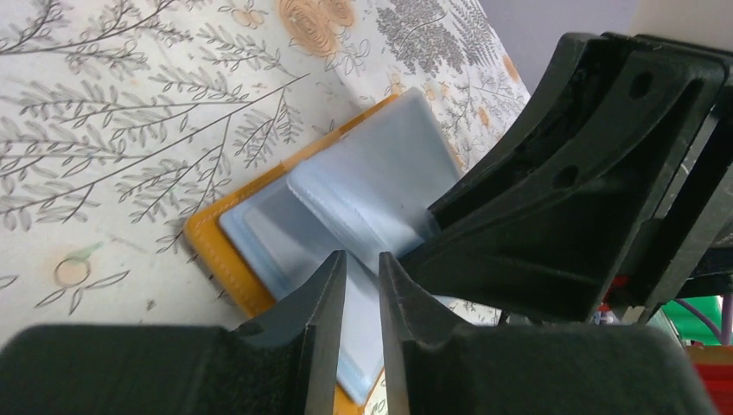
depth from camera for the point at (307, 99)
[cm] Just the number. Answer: 20.0
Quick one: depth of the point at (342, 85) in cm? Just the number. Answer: 22.6
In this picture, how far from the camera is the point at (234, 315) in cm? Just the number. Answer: 13.6
